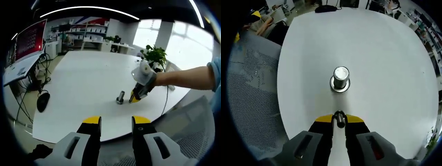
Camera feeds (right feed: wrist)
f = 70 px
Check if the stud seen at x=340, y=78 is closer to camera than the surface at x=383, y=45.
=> Yes
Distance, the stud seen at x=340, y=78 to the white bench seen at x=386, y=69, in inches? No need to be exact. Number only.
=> 6
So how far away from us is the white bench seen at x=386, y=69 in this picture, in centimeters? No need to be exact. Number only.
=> 16
